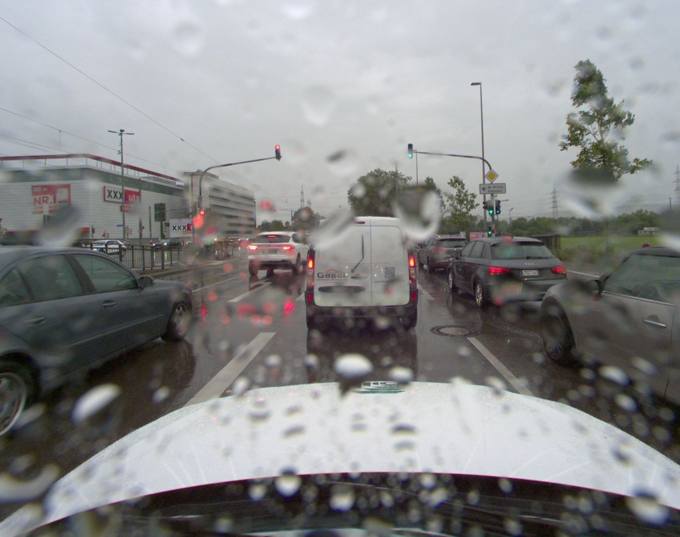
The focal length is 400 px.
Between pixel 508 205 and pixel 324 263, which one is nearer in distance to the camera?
pixel 324 263

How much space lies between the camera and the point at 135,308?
4901 millimetres

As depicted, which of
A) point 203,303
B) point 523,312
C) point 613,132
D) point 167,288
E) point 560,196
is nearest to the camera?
point 167,288

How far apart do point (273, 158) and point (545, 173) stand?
50.7 feet

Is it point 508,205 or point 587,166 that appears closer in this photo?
point 587,166

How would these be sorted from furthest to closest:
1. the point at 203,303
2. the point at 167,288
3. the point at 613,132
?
the point at 203,303, the point at 613,132, the point at 167,288

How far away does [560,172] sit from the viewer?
810 inches

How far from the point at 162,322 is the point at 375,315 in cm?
289

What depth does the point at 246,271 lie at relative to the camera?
1472 centimetres

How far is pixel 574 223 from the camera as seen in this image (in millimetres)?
20625

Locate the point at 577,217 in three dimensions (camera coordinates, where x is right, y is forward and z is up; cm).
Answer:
(1296, 2058, 273)

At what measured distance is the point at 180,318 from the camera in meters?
6.03

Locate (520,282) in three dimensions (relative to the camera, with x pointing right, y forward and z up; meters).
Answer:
(3.34, 7.15, -0.27)

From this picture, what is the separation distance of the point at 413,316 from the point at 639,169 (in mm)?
14529

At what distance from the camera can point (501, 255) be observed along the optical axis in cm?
717

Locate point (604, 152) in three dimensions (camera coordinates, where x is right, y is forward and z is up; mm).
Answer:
(10721, 14987, 4589)

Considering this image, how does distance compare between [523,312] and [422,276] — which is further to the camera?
[523,312]

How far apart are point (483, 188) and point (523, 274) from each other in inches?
650

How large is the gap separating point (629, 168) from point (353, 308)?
587 inches

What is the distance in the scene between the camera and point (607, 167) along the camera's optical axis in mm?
15330

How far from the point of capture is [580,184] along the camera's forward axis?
16.7m

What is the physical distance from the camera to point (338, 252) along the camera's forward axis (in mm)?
5915

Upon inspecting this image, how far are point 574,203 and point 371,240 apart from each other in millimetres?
19147
